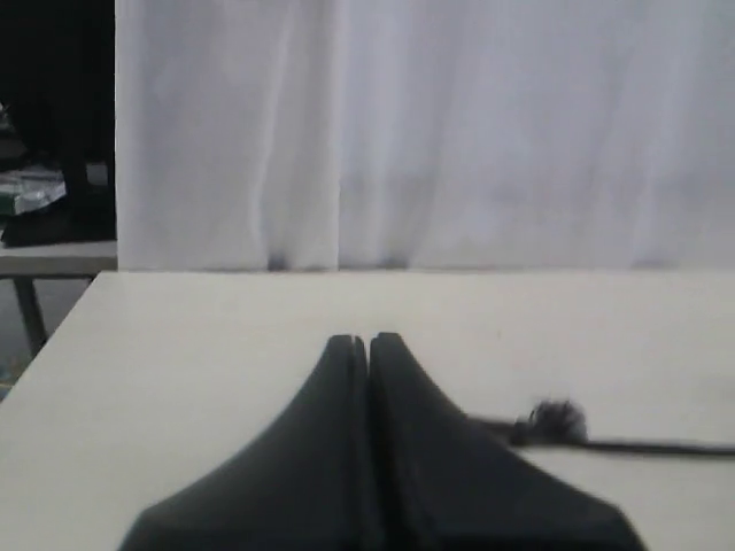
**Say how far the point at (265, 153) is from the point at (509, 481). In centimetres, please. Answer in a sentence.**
That's roughly 59.8 cm.

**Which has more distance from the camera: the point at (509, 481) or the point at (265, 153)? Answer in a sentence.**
That would be the point at (265, 153).

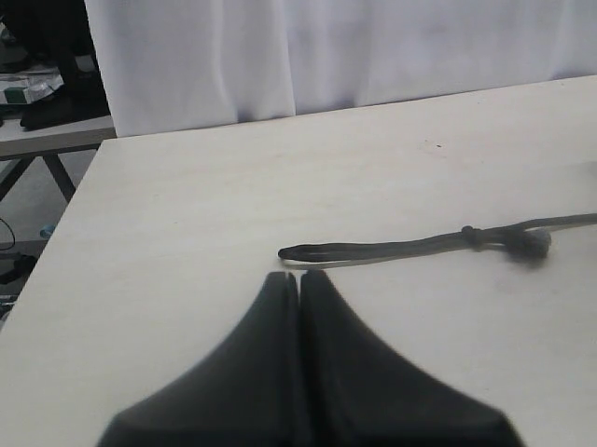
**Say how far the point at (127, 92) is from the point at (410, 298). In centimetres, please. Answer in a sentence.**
That's roughly 47.7 cm.

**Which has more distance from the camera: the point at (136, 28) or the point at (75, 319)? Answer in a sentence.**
That would be the point at (136, 28).

